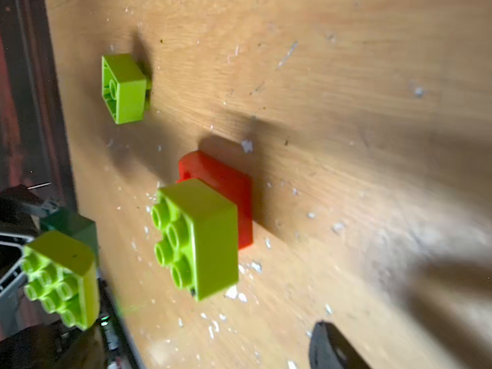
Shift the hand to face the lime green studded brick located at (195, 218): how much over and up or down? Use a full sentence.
Lining up the fingers on the lime green studded brick located at (195, 218) means moving them 2 millimetres left and 14 millimetres up.
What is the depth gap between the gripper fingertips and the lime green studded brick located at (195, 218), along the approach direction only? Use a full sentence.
Depth-wise, along the approach, the lime green studded brick located at (195, 218) lies in front of the fingers by 34 millimetres.
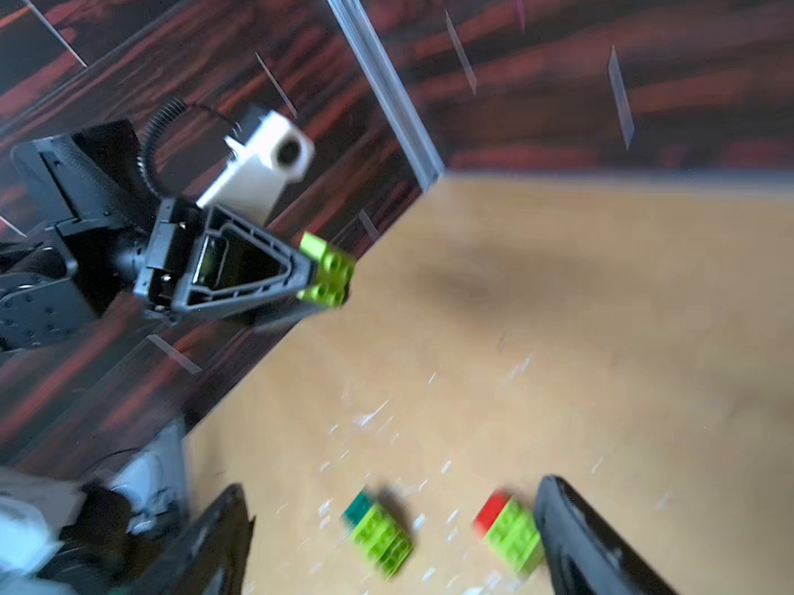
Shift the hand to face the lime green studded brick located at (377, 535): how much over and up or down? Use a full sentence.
Lining up the fingers on the lime green studded brick located at (377, 535) means moving them 10 millimetres left and 258 millimetres down.
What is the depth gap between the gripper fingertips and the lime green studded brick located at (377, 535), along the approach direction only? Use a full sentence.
Depth-wise, along the approach, the lime green studded brick located at (377, 535) lies in front of the fingers by 151 millimetres.
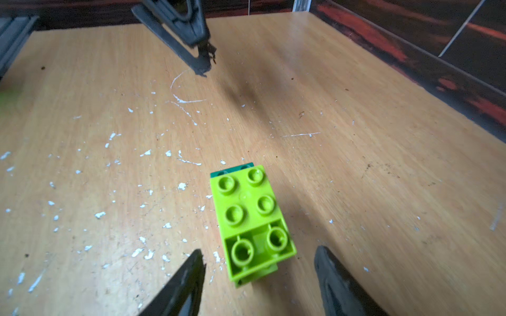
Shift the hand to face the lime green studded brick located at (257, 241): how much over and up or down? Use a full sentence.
Lining up the fingers on the lime green studded brick located at (257, 241) means moving them 0 millimetres left and 9 millimetres up.
